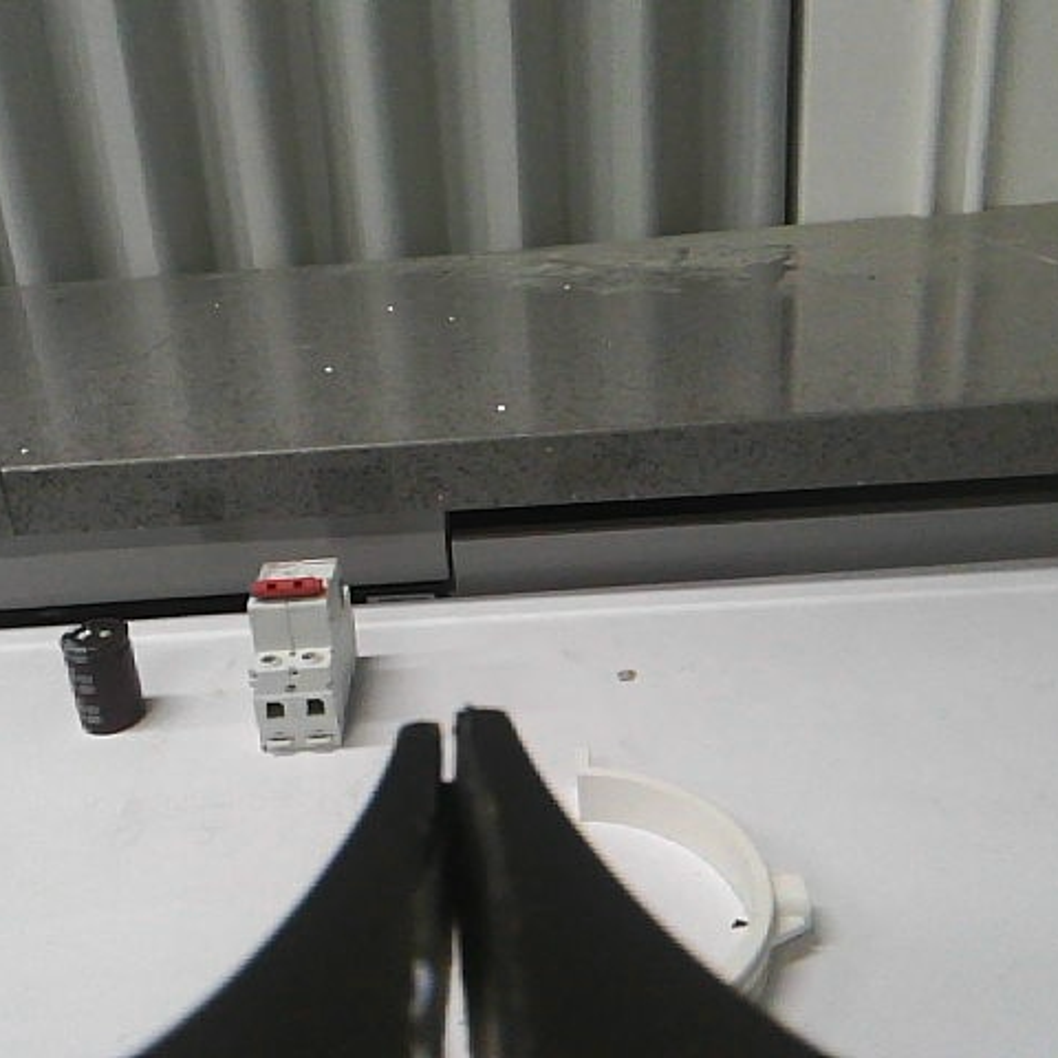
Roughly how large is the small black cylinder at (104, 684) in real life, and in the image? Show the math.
Real size ≈ 5.3 cm
Opposite edges: (90, 620), (115, 732)
Size in the image = √((115 - 90)² + (732 - 620)²) = 115 px
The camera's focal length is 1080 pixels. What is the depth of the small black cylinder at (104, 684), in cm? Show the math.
Distance from the camera = focal length × real size / size in the image = 1080 × 5.3 / 115 = 49.8 cm
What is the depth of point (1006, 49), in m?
1.066
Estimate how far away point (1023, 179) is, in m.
1.118
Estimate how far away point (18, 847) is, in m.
0.438
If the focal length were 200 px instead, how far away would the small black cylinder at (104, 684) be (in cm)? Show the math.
Distance from the camera = focal length × real size / size in the image = 200 × 5.3 / 115 = 9.2 cm
